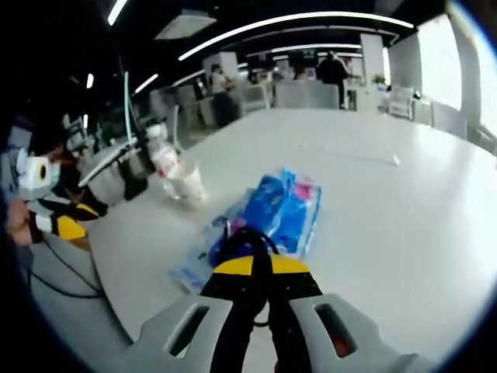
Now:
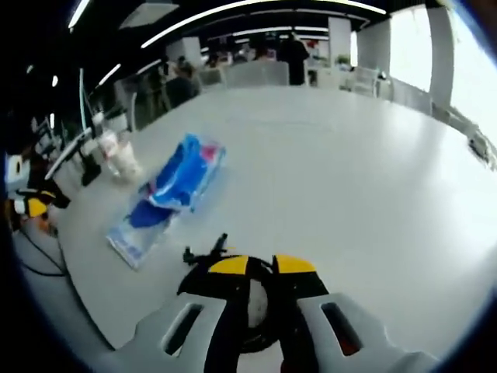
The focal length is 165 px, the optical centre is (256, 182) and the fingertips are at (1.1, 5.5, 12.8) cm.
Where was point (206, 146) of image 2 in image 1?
[300, 183]
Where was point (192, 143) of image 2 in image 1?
[290, 179]
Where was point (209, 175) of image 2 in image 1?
[311, 218]
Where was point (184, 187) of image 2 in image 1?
[287, 231]
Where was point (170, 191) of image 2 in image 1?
[274, 235]
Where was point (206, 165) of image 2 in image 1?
[305, 206]
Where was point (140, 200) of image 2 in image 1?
[220, 236]
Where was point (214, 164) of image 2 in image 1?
[314, 205]
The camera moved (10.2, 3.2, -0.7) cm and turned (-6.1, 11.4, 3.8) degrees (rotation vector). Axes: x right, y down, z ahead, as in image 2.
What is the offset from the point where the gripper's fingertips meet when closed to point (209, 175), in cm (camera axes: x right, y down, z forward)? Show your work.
Same point in image 1: (311, 218)
Lens distortion: small
With the camera's turn undone = (311, 218) rotated by (6.1, -11.4, -3.8) degrees = (277, 196)
Shift in x = 277 - 209 = 68 px
Pixels from centre = 277 - 256 = 21 px
Depth = (focal length * move right - pixels from centre * move ahead) / shift = (165 * 10.2 - 21 * (-0.7)) / 68 = (1683 - (-14.7)) / 68 = 1697.7 / 68 = 25.0 cm
Right of the camera ~ -7.3 cm
Down from the camera ~ -1.2 cm
From the fingertips = (right, down, depth) - fingertips = (-7.3, -1.2, 25.0) - (1.1, 5.5, 12.8) = (-8.4, -6.7, 12.2) cm
Between the fingers? no
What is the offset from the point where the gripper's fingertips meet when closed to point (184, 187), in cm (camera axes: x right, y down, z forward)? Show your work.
Same point in image 1: (287, 231)
Lens distortion: too large to triangulate
Depth ~ 21.5 cm
Right of the camera ~ -10.0 cm
Down from the camera ~ 0.7 cm
From the fingertips = (right, down, depth) - fingertips = (-10.0, 0.7, 21.5) - (1.1, 5.5, 12.8) = (-11.1, -4.8, 8.7) cm
Between the fingers? no
